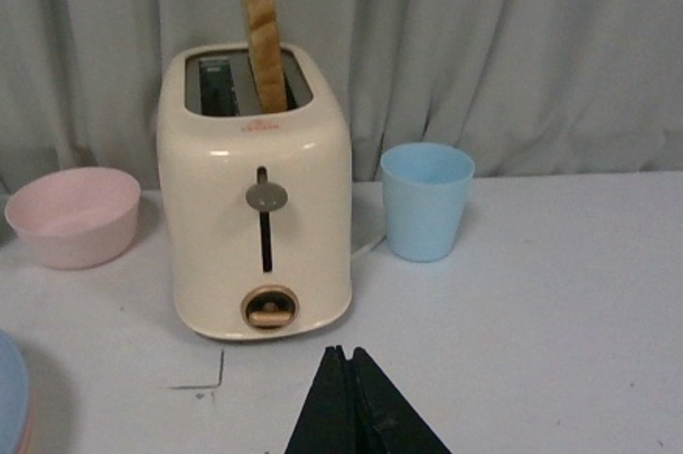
Input: Is the toaster @ (257, 185) small enough across to fit a 7.1 centimeters opening? Return a boolean.
Output: False
Input: Tell me the distance from the viewpoint to the toaster @ (257, 185). (in centimeters) A rough figure will do.
Output: The estimated depth of the toaster @ (257, 185) from the camera is 37 centimeters.
Input: Tell me the actual length of the toaster @ (257, 185). (in centimeters) A rough figure will do.
Output: Lengthwise, the toaster @ (257, 185) comes in at around 19 centimeters.
